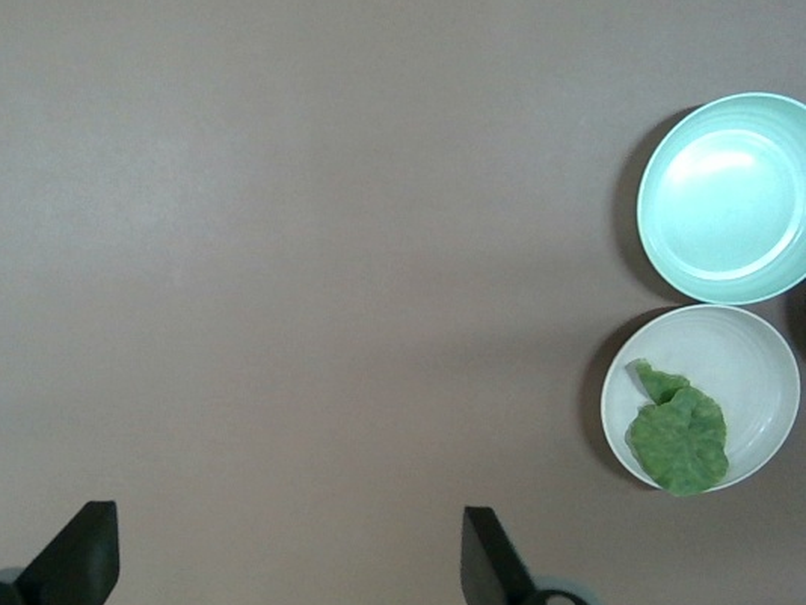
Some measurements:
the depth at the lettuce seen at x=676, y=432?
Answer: approximately 58.9 centimeters
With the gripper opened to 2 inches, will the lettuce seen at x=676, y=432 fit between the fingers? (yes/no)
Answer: no
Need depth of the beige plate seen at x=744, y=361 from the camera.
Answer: approximately 59.5 centimeters
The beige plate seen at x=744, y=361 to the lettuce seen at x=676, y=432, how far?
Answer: approximately 10.3 centimeters
